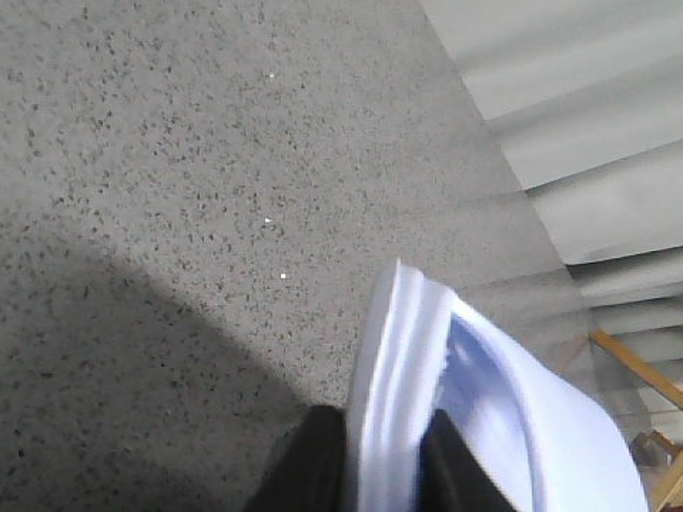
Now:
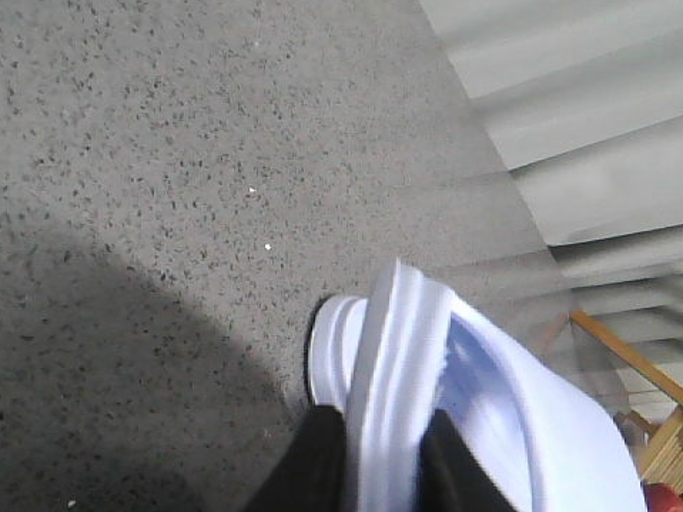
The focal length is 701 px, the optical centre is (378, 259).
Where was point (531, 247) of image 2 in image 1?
[548, 266]
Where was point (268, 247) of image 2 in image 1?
[284, 276]
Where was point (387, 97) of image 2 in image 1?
[401, 123]
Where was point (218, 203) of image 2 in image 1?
[235, 234]
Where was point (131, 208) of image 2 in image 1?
[149, 243]
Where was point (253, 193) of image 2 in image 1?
[268, 223]
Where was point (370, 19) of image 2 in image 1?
[383, 46]
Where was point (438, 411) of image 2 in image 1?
on the gripper
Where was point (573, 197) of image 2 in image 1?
[590, 216]
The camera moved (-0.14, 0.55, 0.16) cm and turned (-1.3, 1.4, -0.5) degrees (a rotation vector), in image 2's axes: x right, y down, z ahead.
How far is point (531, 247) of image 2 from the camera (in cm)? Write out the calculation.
In image 1: (548, 266)
Lens distortion: small
Corrected for the turn = (548, 266) rotated by (1.3, -1.4, 0.5) degrees = (530, 251)
Shift in y = 251 - 247 = 4 px, too small to triangulate
Depth by eye ≈ 84.8 cm
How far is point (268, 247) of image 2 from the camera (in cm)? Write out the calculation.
In image 1: (284, 276)
Lens distortion: small
Corrected for the turn = (284, 276) rotated by (1.3, -1.4, 0.5) degrees = (266, 259)
Shift in y = 259 - 247 = 12 px
Pixels from centre = 259 - 259 = 0 px
Depth = (focal length · move down - pixels from centre · move ahead) / shift = (701 · 0.55 - 0 · 0.16) / 12 = (385.55 - 0) / 12 = 385.55 / 12 = 32.1 cm
